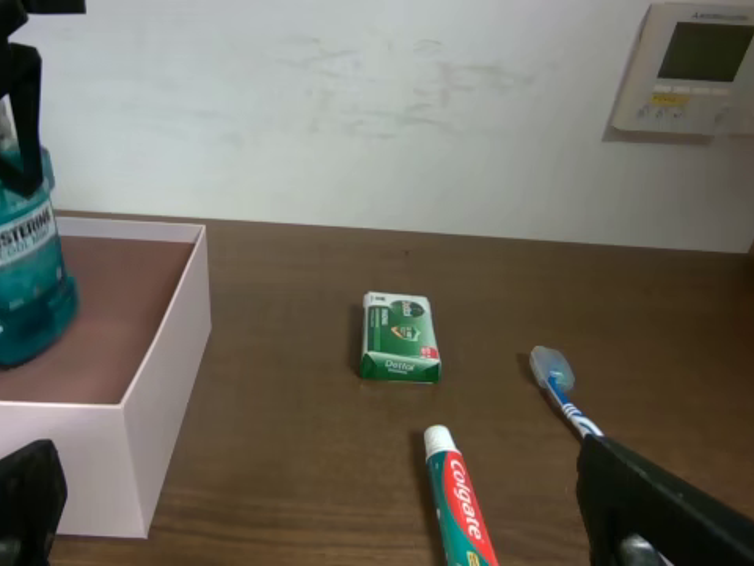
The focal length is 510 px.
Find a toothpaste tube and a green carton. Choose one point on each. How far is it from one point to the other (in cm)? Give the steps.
Toothpaste tube: pixel (461, 519), depth ≈ 25.7 cm
Green carton: pixel (398, 340), depth ≈ 37.9 cm
Offset in the image plane ≈ 7.8 cm
Depth offset = 37.9 - 25.7 = 12.2 cm
Total distance = √(offset in the image plane² + depth offset²) = √(7.8² + 12.2²) = 14.5 cm
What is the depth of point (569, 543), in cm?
26.9
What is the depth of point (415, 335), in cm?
38.5
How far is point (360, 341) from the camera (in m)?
0.419
